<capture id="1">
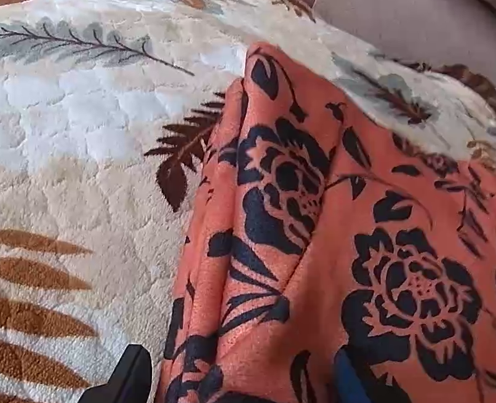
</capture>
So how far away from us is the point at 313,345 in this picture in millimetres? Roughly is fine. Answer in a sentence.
From where the picture was taken, the point at 313,345 is about 103 mm away.
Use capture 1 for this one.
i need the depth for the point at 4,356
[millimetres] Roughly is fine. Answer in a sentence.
In camera coordinates, the point at 4,356 has a depth of 100 mm.
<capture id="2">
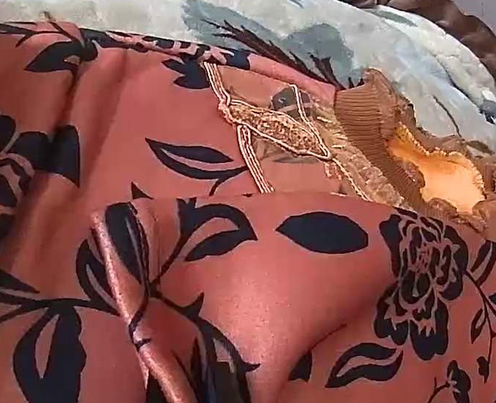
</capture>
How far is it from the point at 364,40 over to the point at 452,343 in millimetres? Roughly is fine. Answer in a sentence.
The straight-line distance between the point at 364,40 and the point at 452,343 is 224 mm.
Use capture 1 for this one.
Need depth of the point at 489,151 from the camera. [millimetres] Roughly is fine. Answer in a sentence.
The z-distance from the camera to the point at 489,151 is 436 mm.
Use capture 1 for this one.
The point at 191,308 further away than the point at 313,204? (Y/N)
N
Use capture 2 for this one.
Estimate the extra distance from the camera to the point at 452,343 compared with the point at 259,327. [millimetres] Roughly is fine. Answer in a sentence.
Taking the point at 259,327 as the reference, the point at 452,343 is farther away by 68 mm.
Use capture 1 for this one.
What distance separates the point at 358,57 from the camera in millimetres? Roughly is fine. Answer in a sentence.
Seen from the camera, the point at 358,57 lies at a depth of 421 mm.
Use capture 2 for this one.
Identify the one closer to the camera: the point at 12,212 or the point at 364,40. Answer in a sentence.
Between the point at 12,212 and the point at 364,40, the one closer to the camera is the point at 12,212.
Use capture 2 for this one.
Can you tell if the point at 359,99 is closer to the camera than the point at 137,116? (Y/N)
N
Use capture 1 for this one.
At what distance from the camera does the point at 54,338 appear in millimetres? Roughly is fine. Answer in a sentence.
The camera is separated from the point at 54,338 by 113 mm.
